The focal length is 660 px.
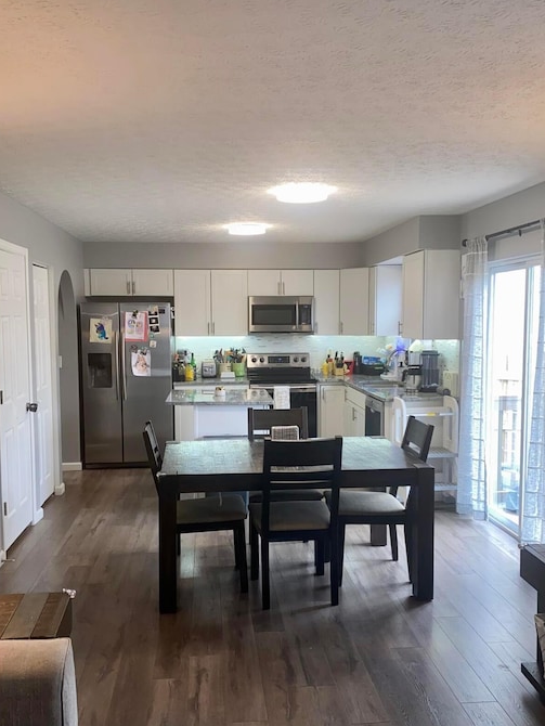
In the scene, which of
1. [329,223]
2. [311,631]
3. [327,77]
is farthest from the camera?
[329,223]

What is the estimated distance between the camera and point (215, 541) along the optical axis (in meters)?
4.69

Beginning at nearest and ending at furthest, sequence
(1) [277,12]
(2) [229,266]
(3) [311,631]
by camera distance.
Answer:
(1) [277,12]
(3) [311,631]
(2) [229,266]

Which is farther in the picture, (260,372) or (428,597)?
(260,372)

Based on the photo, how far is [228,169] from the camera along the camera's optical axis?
12.5 ft

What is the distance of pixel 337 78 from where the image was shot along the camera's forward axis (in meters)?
2.40

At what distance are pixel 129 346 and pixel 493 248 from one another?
12.3ft

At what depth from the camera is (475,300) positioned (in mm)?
5096

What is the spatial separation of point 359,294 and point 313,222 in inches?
66.0

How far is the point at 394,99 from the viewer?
264 centimetres

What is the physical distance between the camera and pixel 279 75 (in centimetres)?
236

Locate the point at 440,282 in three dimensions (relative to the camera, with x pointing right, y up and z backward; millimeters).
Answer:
(1400, 670, -5541)

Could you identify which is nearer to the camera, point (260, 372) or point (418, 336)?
point (418, 336)

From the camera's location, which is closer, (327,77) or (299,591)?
(327,77)

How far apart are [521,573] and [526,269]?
2560 millimetres

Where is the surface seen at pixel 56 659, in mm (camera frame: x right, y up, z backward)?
(-605, -831, -1810)

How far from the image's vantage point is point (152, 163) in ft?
12.0

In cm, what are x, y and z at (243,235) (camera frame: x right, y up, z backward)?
(-30, 131, -688)

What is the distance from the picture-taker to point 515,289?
4.96m

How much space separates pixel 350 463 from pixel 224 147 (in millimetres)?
1844

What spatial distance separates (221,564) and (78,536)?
1.22 metres

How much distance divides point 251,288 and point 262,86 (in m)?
5.03

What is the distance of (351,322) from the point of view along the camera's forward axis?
7558 mm
